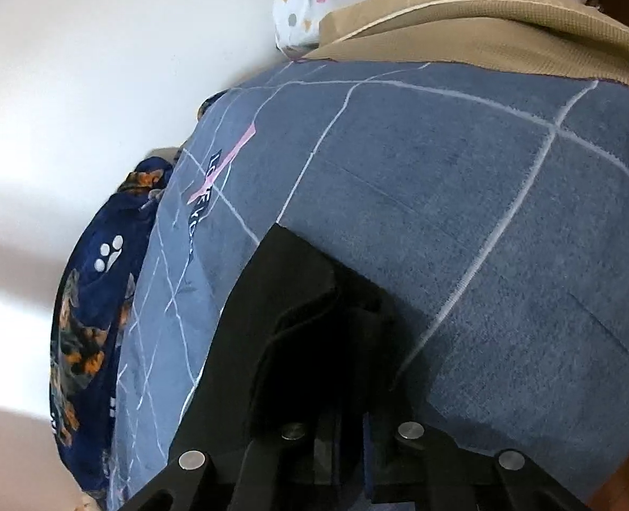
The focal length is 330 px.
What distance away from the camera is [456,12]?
236 millimetres

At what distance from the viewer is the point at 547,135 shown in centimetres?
8.9

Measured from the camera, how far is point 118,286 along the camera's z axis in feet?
1.634

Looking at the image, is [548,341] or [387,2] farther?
[387,2]

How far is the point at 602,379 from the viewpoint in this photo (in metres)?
0.060

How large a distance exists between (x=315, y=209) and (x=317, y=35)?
1.497ft

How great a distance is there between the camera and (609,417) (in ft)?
0.179

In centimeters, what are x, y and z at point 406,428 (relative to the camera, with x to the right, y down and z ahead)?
(2.4, 4.6, 7.6)

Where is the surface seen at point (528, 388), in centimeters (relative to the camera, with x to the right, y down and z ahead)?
(6.2, 3.9, 7.5)

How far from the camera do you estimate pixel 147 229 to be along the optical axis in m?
0.521

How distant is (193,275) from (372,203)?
7.82 inches

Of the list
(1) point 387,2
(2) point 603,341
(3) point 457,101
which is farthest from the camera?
(1) point 387,2

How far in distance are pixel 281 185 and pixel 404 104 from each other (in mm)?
95

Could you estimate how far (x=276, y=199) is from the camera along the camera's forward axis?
20.9 cm

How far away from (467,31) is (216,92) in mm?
522

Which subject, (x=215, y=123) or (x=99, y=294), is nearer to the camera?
(x=215, y=123)

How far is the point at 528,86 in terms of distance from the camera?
10.0 cm

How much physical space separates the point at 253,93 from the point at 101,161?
409 millimetres

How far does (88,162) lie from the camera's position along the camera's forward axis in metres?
0.519

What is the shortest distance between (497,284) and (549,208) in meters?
0.031

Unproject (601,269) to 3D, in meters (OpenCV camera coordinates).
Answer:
(0.082, 0.002, 0.068)

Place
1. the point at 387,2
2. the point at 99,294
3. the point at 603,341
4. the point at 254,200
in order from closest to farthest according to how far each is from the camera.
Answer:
the point at 603,341 → the point at 254,200 → the point at 387,2 → the point at 99,294

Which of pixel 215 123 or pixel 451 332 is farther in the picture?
pixel 215 123
